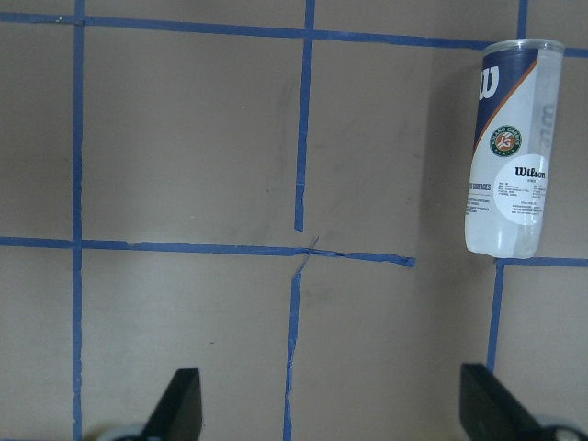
Input: How much should the claw move across and up or down to aim at the can at 521,69? (in centimeters)
Output: right: 20.1 and up: 17.7
Input: Would the hand remain short of the can at 521,69 following a 10 cm forward move along its axis?
Output: yes
